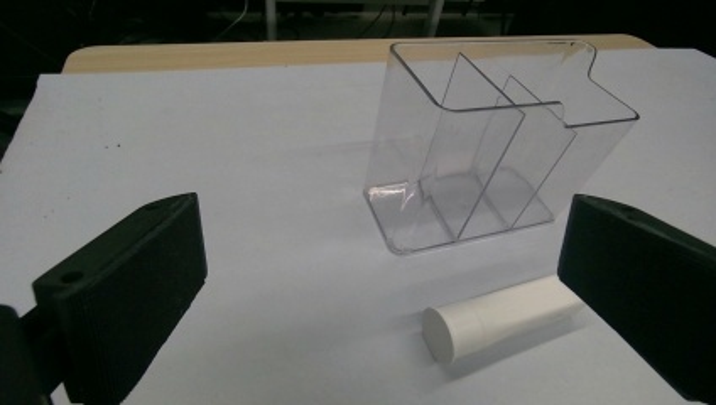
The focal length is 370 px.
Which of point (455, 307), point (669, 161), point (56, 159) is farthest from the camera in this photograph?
point (669, 161)

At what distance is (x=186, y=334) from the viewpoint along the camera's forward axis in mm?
177

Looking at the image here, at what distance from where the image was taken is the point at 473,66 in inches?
8.20

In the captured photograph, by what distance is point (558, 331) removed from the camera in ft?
0.651

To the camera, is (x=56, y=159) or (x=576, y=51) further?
(x=56, y=159)

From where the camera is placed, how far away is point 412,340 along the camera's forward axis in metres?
0.187

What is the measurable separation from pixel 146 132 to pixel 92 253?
0.247 meters

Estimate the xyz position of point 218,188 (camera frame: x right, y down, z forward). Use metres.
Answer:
(-0.093, -0.010, 0.243)

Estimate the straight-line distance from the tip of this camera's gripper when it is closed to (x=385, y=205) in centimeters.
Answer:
11.3

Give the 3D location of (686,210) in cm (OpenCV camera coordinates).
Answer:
(25.5, 0.6, 28.2)

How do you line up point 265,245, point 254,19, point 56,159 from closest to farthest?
1. point 265,245
2. point 56,159
3. point 254,19

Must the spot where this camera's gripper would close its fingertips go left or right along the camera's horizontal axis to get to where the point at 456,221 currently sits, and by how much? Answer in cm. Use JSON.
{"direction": "right", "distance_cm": 4.9}

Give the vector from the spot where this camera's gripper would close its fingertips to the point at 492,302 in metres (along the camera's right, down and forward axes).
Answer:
(0.056, 0.042, 0.065)

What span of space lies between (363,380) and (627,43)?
67.0 cm

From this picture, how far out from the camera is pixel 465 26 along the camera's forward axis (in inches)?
85.91

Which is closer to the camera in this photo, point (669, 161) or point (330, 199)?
point (330, 199)

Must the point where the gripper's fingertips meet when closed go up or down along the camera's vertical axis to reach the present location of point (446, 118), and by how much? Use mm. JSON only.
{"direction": "up", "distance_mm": 43}

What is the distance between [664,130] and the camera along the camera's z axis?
0.361m

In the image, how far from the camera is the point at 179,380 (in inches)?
6.42

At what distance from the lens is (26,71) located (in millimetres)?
1109

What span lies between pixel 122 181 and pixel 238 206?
0.261 feet

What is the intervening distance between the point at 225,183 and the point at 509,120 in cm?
17.9

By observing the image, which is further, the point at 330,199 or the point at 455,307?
the point at 330,199

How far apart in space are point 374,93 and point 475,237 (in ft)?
0.576

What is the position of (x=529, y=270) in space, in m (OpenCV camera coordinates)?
(0.105, 0.042, 0.225)

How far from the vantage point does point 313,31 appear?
1892 mm

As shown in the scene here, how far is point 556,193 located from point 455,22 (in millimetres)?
2288
